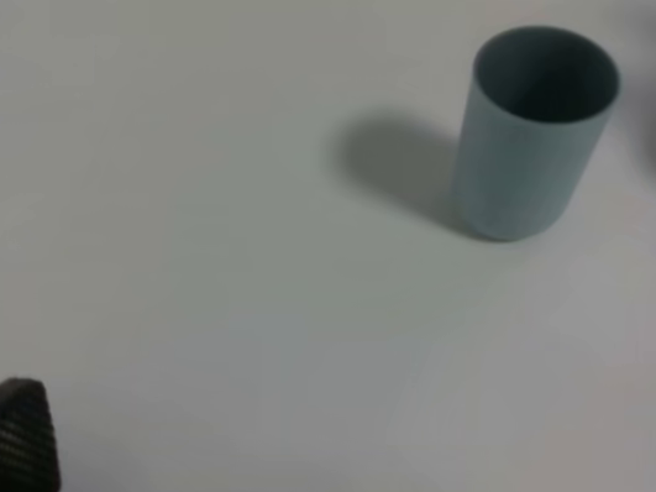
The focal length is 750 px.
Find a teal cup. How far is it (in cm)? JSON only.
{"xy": [536, 134], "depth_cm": 34.2}
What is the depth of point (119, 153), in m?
0.46
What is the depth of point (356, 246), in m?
0.42
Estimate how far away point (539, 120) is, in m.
0.41
